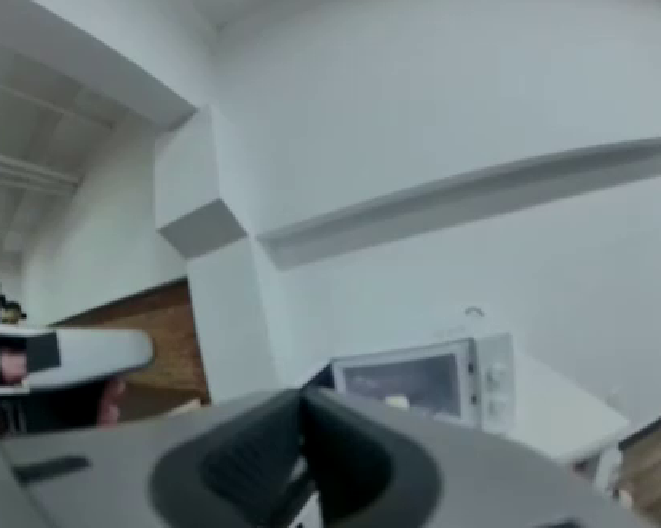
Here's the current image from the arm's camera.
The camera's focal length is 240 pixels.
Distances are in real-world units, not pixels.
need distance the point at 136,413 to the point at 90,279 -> Just about 131 centimeters.
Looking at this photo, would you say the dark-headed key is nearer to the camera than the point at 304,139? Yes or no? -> I don't see any dark-headed key in this image.
